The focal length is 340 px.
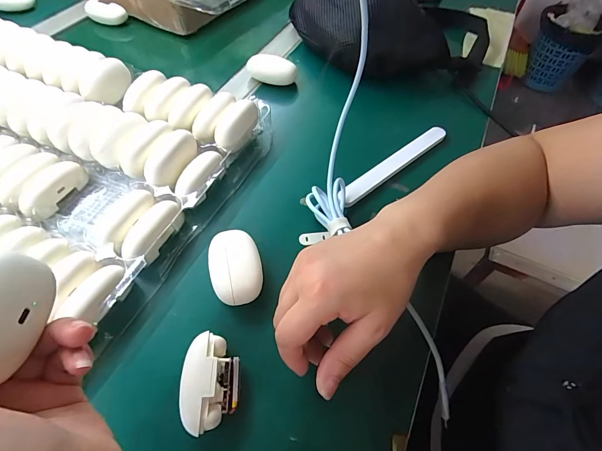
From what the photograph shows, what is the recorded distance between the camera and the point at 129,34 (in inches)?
22.18

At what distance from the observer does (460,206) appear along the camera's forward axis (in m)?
0.266

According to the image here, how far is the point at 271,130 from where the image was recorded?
0.422 m

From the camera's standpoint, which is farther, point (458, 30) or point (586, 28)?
point (586, 28)

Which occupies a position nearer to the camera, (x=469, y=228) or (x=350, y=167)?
(x=469, y=228)

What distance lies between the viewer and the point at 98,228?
12.68 inches

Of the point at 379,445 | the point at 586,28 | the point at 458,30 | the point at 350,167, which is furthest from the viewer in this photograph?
the point at 586,28

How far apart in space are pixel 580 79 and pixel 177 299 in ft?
5.888

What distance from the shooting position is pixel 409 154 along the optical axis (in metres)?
0.393

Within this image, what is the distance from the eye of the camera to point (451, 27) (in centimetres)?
55.6

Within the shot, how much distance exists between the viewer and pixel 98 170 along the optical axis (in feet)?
1.174

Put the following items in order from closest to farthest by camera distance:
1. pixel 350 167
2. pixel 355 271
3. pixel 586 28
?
1. pixel 355 271
2. pixel 350 167
3. pixel 586 28

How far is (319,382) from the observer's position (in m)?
0.221

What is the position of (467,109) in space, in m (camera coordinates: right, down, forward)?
(0.227, -0.158, 0.464)

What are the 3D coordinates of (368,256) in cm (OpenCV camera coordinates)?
(4.5, 2.0, 22.4)

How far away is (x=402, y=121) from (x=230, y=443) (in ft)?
1.360

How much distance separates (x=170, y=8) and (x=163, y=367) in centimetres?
49.3

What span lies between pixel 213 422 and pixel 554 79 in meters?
1.795

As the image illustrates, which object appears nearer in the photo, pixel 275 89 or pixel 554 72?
pixel 275 89

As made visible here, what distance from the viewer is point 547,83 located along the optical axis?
56.79 inches

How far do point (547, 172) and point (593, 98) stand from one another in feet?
5.023

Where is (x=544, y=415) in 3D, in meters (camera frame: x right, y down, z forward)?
(0.152, 0.119, 0.214)
